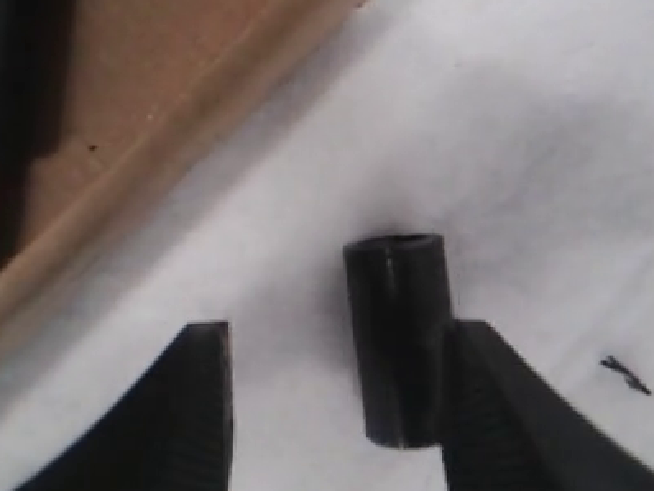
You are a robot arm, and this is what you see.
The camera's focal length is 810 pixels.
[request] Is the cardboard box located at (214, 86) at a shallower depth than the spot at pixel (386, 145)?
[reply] Yes
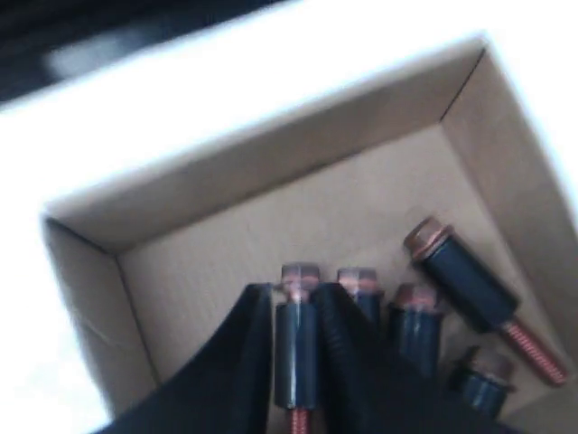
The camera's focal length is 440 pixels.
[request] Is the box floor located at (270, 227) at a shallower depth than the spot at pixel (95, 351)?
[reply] No
